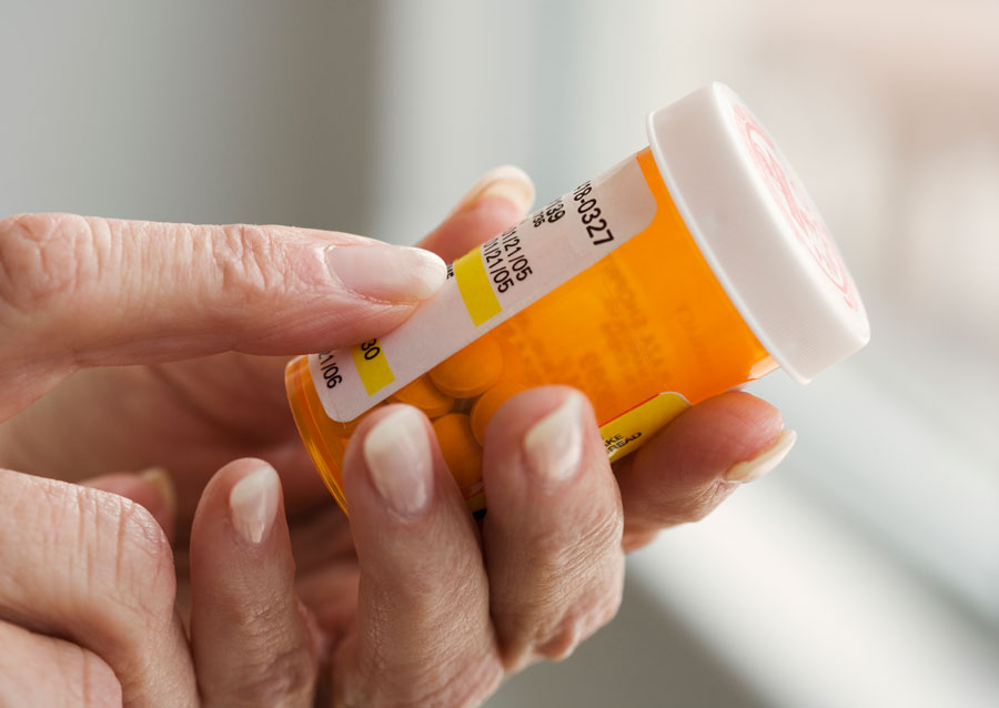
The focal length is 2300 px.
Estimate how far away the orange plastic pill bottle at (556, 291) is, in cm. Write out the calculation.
Opposite edges: (326, 489), (809, 199)
True span ≈ 7.0 cm
Span in the image = √((809 − 326)² + (489 − 199)²) = 563 px
Distance = focal length × true span / span in the image = 2300 × 7.0 / 563 = 28.6 cm
